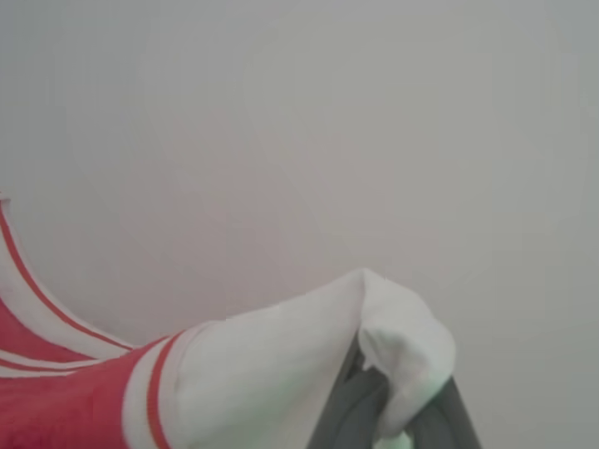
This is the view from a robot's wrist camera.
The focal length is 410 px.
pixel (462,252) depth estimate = 0.33 meters
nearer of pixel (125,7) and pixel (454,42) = pixel (454,42)
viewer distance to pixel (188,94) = 0.41 meters
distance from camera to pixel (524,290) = 0.31 meters
